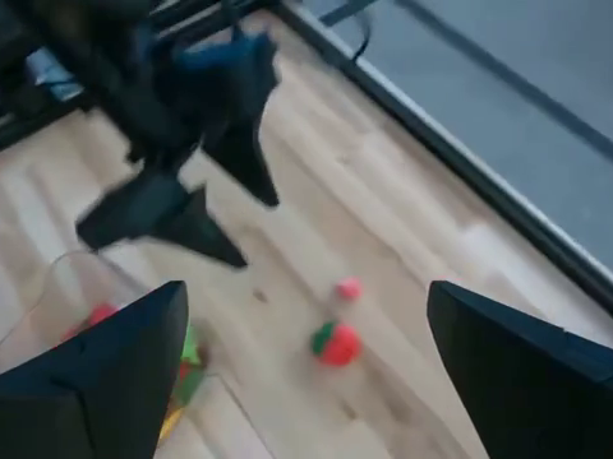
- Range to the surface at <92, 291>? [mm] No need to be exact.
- The surface at <92, 291> sits about 447 mm away.
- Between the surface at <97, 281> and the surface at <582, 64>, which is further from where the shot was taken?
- It would be the surface at <582, 64>.
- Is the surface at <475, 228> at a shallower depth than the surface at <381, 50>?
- yes
